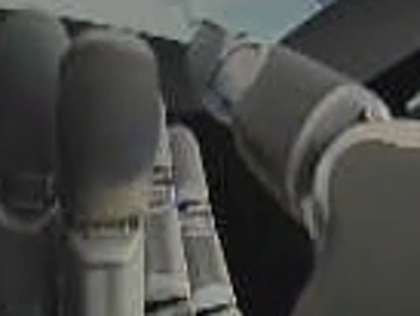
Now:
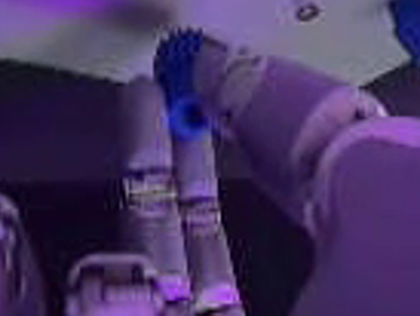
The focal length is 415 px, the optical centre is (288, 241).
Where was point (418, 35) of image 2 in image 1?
out of view
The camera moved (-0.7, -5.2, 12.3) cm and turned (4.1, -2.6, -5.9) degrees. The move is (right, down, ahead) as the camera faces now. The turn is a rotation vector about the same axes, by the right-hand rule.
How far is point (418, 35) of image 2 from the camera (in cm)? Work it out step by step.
In image 1: out of view, so can't triangulate
Estimated depth: about 16.2 cm
